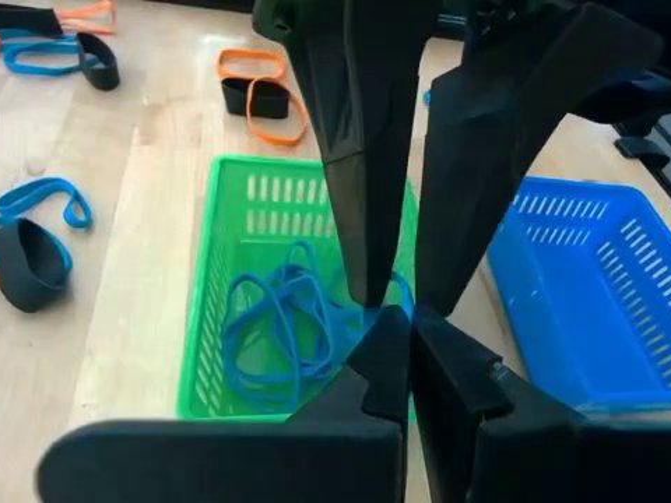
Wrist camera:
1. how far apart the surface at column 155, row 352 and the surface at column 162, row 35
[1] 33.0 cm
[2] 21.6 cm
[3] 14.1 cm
1
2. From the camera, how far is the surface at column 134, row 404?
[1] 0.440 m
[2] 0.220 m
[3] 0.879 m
2
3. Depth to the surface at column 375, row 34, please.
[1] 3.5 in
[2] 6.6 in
1
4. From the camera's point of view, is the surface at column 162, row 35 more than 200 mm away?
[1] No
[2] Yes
2
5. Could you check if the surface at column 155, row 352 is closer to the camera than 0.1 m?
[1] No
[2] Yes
1
